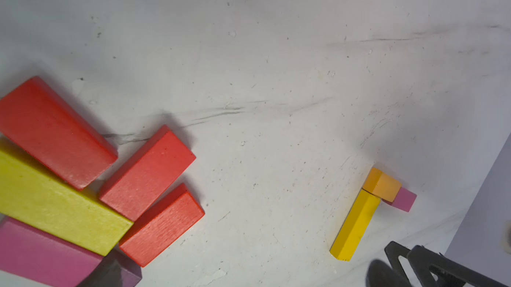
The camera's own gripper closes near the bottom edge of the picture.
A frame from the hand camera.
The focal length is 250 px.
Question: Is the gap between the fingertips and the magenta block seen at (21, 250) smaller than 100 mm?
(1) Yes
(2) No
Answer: 2

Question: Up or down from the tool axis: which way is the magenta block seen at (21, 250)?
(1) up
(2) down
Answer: 2

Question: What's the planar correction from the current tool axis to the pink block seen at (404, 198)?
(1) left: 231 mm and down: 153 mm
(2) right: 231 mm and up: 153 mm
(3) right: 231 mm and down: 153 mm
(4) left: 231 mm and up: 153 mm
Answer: 3

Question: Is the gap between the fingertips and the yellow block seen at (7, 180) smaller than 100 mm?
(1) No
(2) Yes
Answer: 1

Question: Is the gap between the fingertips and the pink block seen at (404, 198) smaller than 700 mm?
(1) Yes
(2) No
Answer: 1

